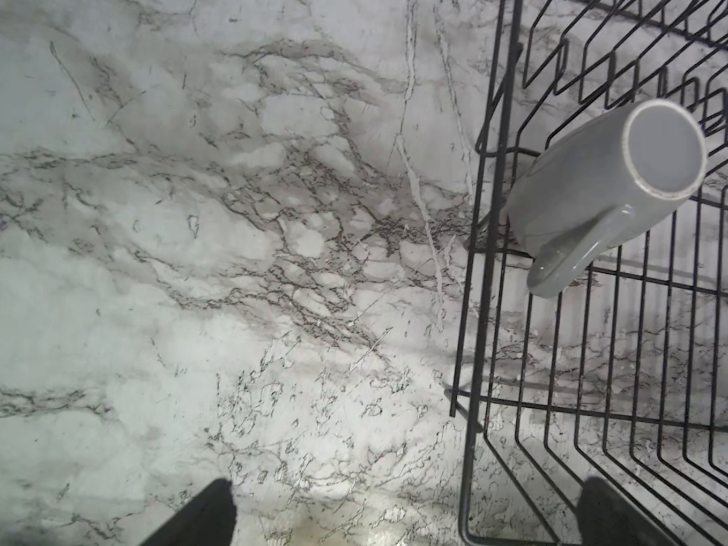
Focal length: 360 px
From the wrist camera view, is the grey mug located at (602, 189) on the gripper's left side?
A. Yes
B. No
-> B
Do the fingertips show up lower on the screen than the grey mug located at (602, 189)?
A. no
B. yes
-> B
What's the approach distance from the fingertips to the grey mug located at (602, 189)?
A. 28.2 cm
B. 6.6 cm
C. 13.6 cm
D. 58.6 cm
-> C
